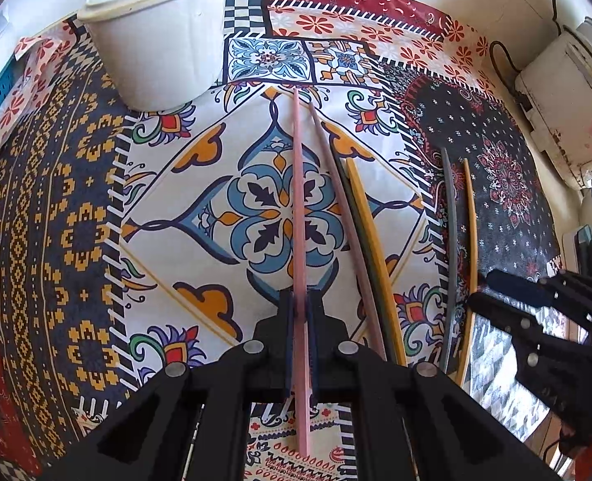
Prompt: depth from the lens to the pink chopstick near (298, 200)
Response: approximately 14.1cm

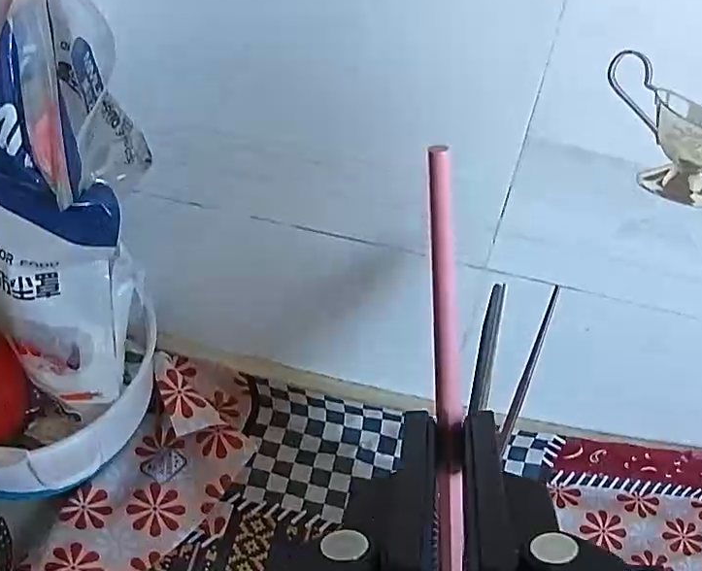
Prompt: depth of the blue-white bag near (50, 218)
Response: approximately 26.7cm

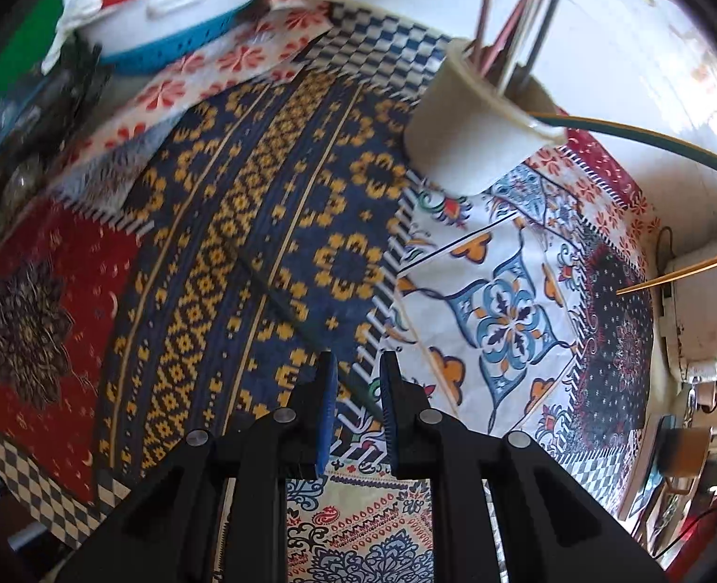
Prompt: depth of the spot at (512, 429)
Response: approximately 17.6cm

